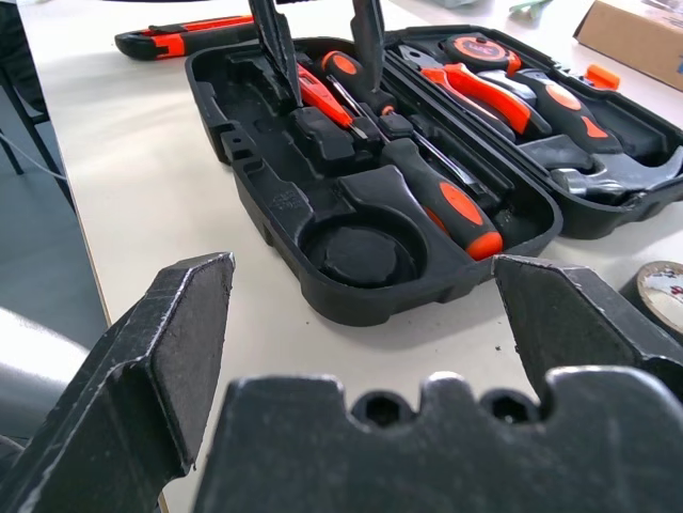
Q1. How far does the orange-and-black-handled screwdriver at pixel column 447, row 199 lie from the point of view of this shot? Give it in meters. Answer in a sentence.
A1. In this image, the depth of the orange-and-black-handled screwdriver at pixel column 447, row 199 is roughly 0.213 m.

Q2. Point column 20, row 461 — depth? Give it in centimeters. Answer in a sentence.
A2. The depth of point column 20, row 461 is 5.2 cm.

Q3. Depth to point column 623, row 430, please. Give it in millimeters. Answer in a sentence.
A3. Point column 623, row 430 appears at a camera distance of 47 mm.

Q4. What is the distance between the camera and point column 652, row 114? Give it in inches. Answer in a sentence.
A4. Point column 652, row 114 has a depth from the camera of 11.7 in.

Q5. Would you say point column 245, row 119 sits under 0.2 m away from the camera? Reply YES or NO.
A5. NO

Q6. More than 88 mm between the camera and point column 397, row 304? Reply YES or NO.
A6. YES

